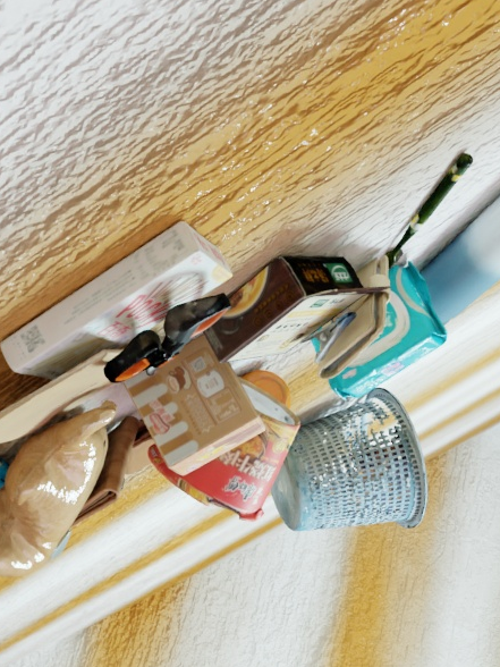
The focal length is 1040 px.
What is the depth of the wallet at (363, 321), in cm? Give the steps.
Edge pixels: (386, 254), (326, 379)
Real size ~ 12.8 cm
Size in the image = sqrt((386 - 326)**2 + (379 - 254)**2) = 139 px
Depth = focal length * real size / size in the image = 1040 * 12.8 / 139 = 95.8 cm
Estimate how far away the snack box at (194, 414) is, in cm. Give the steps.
Edge pixels: (170, 359), (223, 454)
Real size ~ 10.2 cm
Size in the image = sqrt((223 - 170)**2 + (454 - 359)**2) = 109 px
Depth = focal length * real size / size in the image = 1040 * 10.2 / 109 = 97.3 cm
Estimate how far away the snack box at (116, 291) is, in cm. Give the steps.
Edge pixels: (21, 374), (214, 245)
Real size ~ 16.5 cm
Size in the image = sqrt((214 - 21)**2 + (374 - 245)**2) = 232 px
Depth = focal length * real size / size in the image = 1040 * 16.5 / 232 = 74.0 cm
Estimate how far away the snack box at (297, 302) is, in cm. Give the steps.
Edge pixels: (213, 350), (349, 262)
Real size ~ 14.1 cm
Size in the image = sqrt((349 - 213)**2 + (350 - 262)**2) = 162 px
Depth = focal length * real size / size in the image = 1040 * 14.1 / 162 = 90.5 cm
